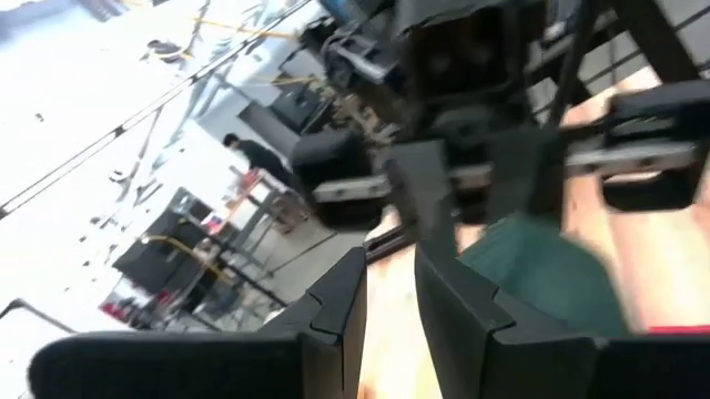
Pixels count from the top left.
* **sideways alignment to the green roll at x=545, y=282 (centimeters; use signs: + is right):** +3.8
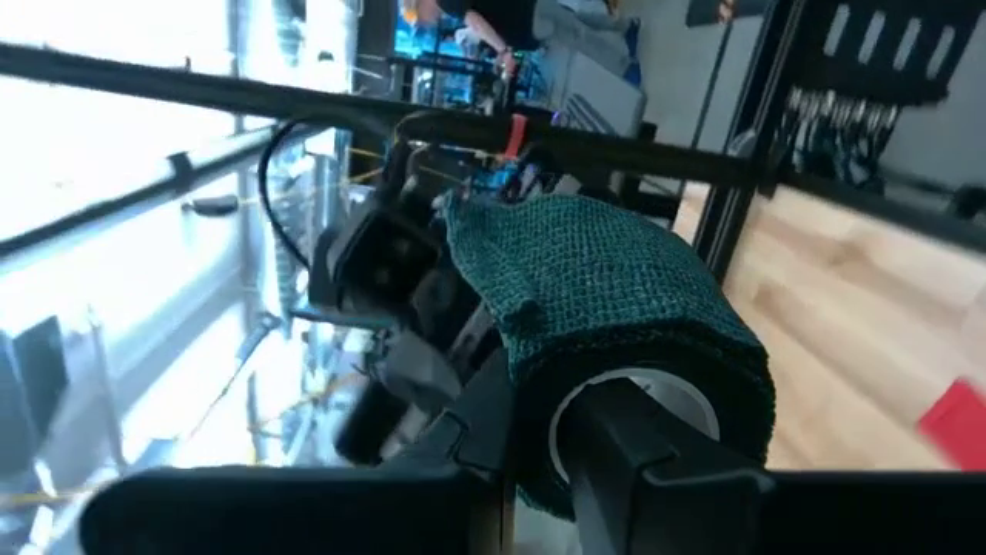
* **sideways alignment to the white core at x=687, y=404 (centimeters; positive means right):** +2.5
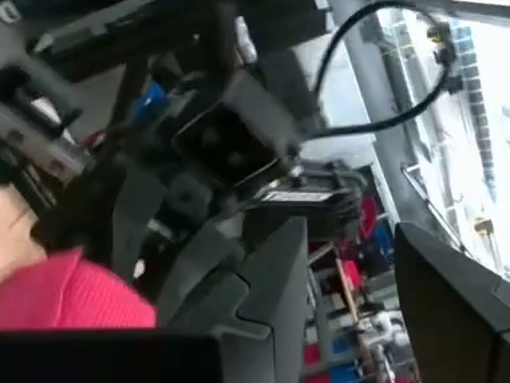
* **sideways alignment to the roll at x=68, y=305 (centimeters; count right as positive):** -7.5
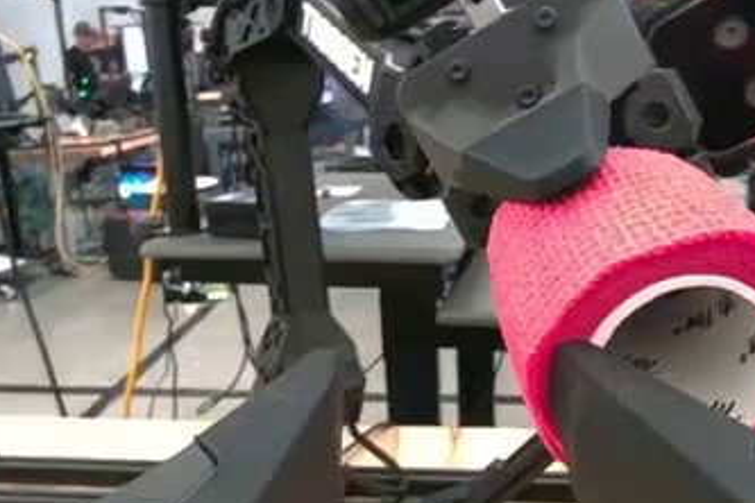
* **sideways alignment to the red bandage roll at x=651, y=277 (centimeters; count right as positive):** +2.5
